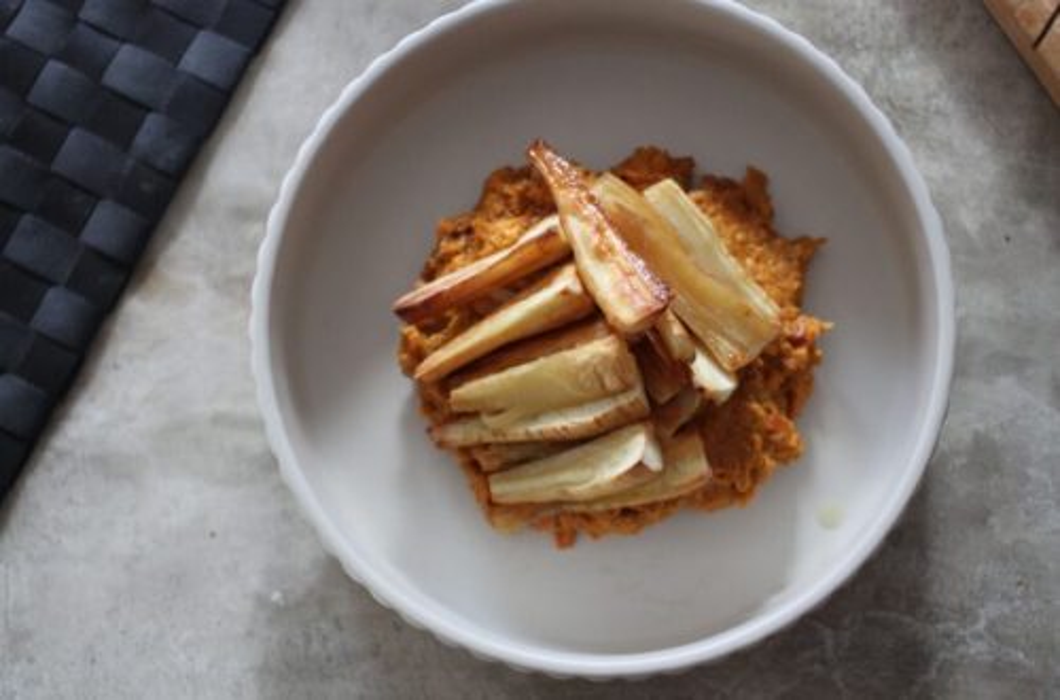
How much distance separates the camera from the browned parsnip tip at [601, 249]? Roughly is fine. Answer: I'd estimate 73 cm.
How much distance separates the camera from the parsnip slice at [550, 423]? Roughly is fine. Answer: I'd estimate 74 cm.
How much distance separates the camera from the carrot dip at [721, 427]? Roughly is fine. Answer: I'd estimate 76 cm.
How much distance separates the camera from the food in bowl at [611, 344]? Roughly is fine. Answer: I'd estimate 73 cm.
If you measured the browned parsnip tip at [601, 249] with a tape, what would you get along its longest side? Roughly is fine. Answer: That's around 7 cm.
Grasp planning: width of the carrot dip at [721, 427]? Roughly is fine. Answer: 13 cm wide.
